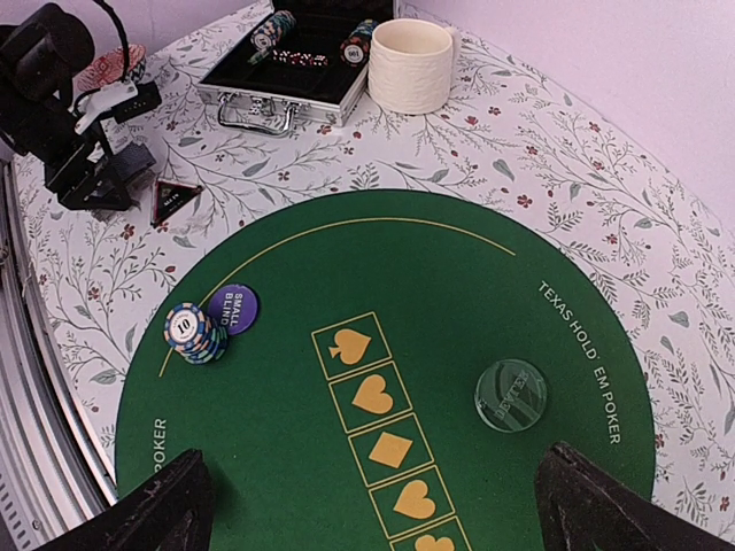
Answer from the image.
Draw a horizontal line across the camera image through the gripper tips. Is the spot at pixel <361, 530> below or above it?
In the camera image, the spot at pixel <361, 530> is below the gripper tips.

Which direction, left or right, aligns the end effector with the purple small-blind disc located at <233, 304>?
Going by the photo, left.

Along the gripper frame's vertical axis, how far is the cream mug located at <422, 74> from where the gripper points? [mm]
The up/down offset of the cream mug located at <422, 74> from the tool axis, in the gripper frame, is 119 millimeters up.

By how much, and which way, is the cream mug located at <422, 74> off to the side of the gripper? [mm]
It's 57 millimeters to the right.

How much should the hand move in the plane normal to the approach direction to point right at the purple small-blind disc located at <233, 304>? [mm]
Shift 118 millimeters to the left and 76 millimeters down.

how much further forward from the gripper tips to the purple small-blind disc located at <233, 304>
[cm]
Looks like 22.2 centimeters.

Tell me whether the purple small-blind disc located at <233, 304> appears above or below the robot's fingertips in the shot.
In the shot, the purple small-blind disc located at <233, 304> is above the robot's fingertips.

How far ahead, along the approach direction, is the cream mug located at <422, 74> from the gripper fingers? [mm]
375 millimeters along the approach axis.

